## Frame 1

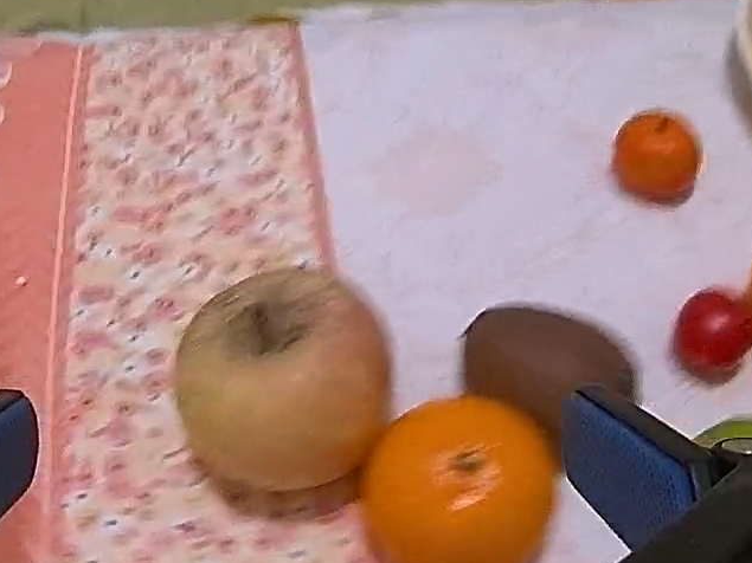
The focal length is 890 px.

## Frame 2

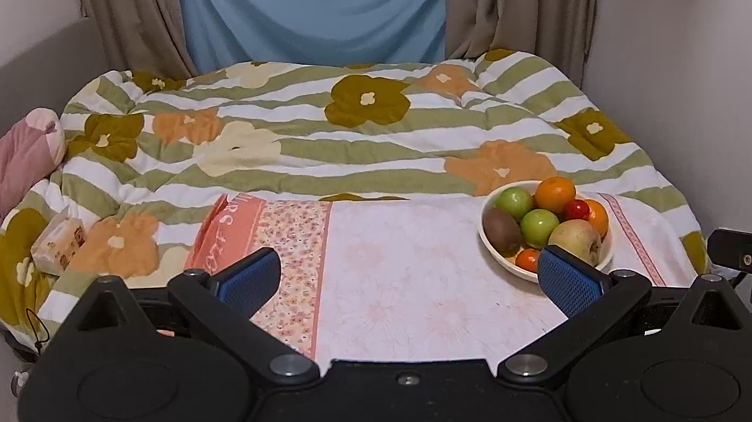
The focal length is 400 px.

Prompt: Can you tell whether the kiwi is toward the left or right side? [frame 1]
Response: Right

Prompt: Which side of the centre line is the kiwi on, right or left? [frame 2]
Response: Right

